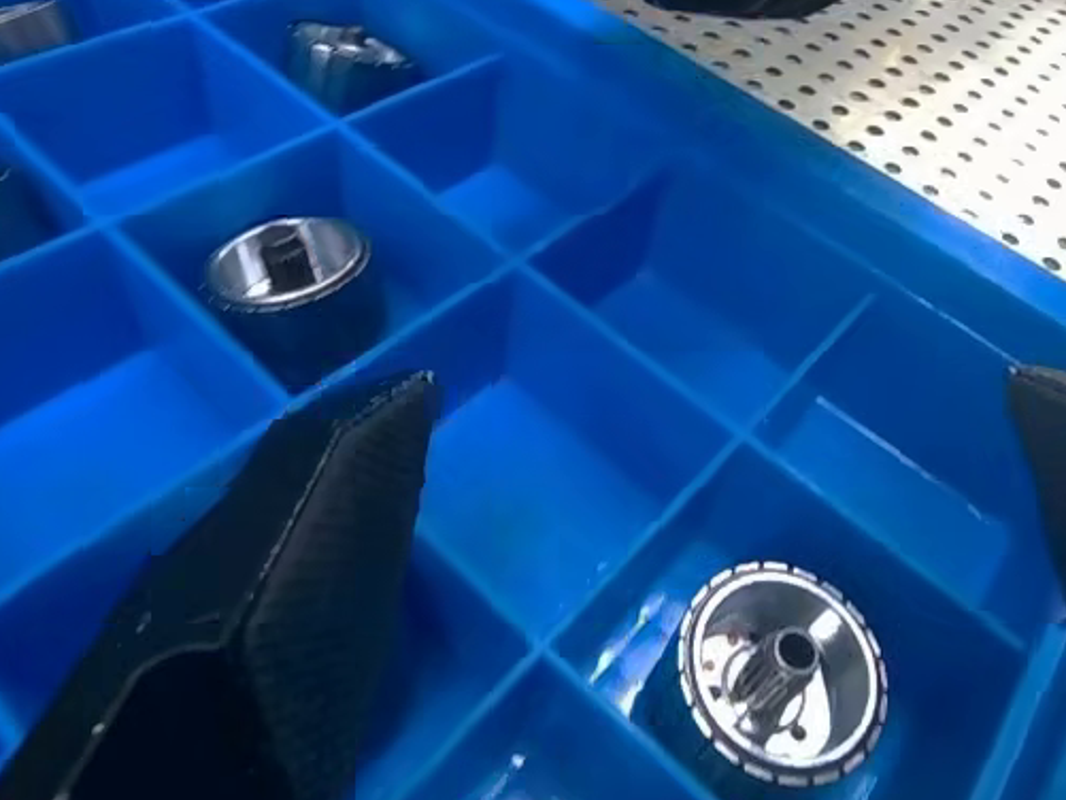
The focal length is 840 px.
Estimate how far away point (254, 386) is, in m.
0.145
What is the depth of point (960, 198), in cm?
30.4
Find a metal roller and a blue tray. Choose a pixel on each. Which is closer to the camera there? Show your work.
Metal roller: at (767, 690), depth ≈ 13.5 cm
Blue tray: at (715, 350), depth ≈ 20.2 cm
Depths: 13.5 < 20.2
Closer: metal roller
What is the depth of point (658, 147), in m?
0.200
